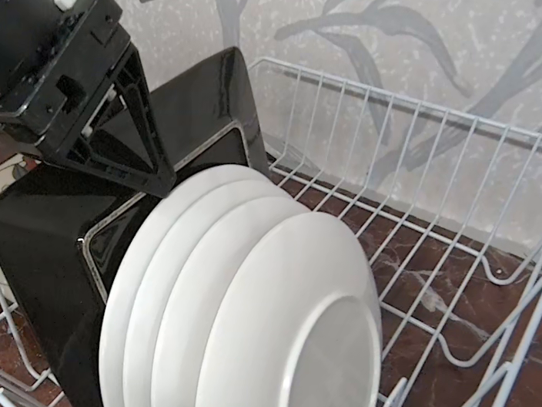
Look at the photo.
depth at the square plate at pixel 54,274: 26.0 cm
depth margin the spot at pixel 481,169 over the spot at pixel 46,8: 36.9 cm
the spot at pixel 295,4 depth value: 61.5 cm
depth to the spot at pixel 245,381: 24.1 cm
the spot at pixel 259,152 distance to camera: 38.3 cm
